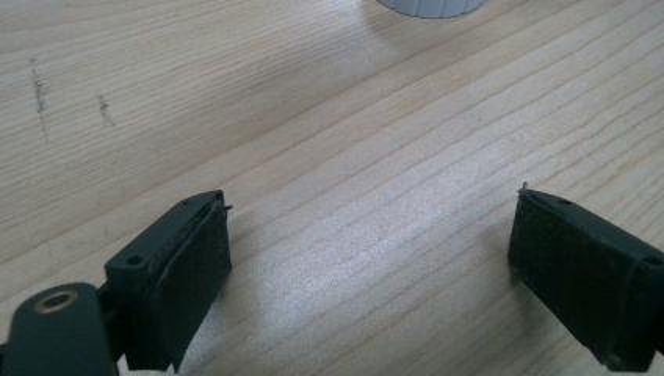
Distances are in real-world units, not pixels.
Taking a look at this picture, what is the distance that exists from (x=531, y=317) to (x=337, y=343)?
5.4cm

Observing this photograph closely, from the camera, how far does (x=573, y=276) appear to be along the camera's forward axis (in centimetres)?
7.0

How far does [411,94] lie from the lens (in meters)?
0.124

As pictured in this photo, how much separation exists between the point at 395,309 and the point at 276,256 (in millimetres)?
37

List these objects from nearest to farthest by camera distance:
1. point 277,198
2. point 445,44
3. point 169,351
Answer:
point 169,351 < point 277,198 < point 445,44

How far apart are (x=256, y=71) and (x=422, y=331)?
10.6 centimetres

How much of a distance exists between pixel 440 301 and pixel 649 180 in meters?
0.081

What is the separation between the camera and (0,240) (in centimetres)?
10.3

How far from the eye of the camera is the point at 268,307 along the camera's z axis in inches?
3.72

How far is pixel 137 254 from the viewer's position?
6.1 cm

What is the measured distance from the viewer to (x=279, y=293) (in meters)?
0.096

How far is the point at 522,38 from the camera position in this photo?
13.5cm

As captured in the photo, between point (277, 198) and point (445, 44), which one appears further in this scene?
point (445, 44)

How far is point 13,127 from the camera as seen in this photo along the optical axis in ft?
0.395

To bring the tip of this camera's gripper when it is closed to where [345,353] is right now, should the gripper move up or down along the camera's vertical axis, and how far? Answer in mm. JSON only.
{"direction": "down", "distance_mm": 36}

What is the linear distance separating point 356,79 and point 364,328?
0.284ft

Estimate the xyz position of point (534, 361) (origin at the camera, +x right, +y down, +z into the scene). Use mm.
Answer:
(53, 45, 88)

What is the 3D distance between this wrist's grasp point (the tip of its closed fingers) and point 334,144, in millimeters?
24

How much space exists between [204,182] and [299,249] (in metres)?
0.039

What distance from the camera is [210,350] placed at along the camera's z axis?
0.090 meters

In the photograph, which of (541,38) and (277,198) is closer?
(277,198)

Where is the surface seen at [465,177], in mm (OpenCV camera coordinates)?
(43, -3, 110)

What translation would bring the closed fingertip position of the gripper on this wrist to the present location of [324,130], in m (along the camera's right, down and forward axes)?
(-0.012, -0.027, 0.005)

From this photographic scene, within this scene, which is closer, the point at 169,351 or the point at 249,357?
the point at 169,351

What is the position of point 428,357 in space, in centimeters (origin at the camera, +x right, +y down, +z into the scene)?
(2.5, 4.5, 8.9)

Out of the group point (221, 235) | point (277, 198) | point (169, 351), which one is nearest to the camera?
point (169, 351)

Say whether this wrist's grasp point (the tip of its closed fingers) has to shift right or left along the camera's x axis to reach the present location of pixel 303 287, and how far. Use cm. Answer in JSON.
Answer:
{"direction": "left", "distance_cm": 1.8}
